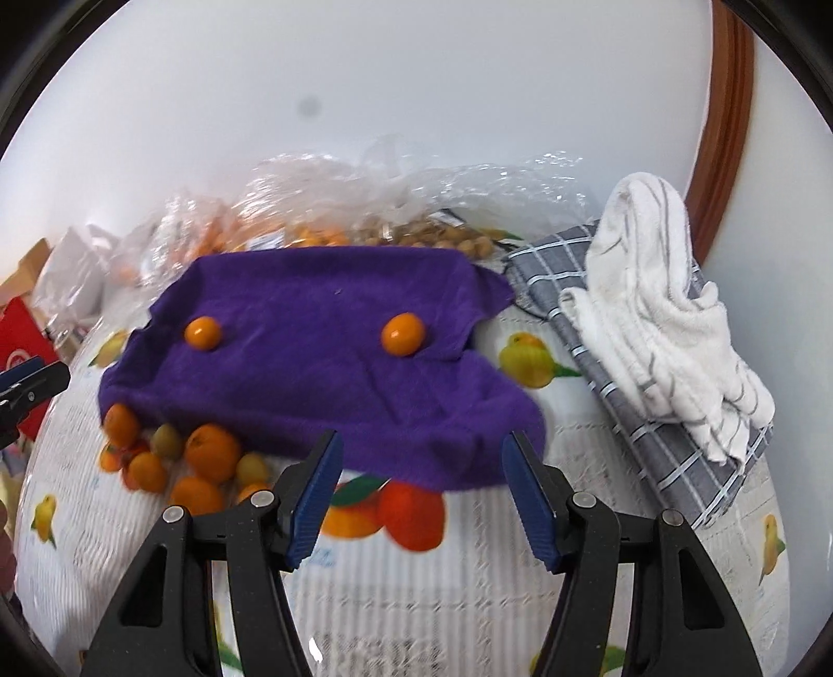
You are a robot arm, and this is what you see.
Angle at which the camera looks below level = 46°
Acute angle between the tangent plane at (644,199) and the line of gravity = 51°
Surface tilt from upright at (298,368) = 88°
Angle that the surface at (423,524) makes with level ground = 1°
